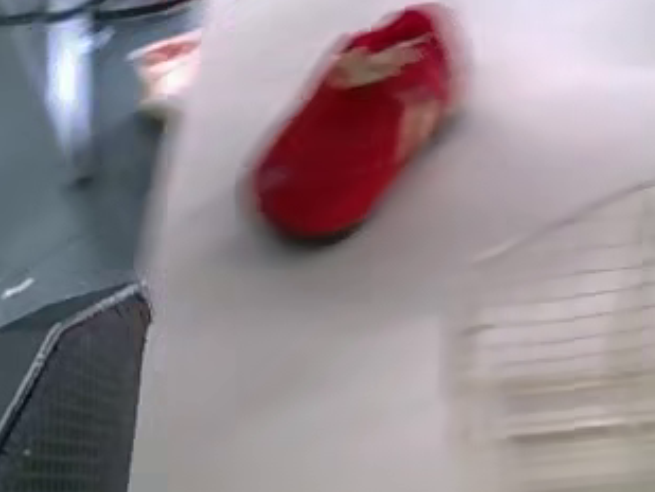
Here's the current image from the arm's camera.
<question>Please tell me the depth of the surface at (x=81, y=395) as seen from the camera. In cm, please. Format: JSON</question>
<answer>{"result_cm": 8.0}</answer>
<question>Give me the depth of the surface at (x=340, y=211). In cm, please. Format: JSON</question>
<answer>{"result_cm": 41.1}</answer>
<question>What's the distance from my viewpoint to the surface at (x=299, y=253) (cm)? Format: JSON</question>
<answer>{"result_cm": 43.0}</answer>
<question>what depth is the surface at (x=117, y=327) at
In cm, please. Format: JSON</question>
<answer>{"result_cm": 9.3}</answer>
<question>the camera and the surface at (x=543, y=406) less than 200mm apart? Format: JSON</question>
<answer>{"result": false}</answer>
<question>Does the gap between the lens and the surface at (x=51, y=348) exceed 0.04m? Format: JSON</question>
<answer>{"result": true}</answer>
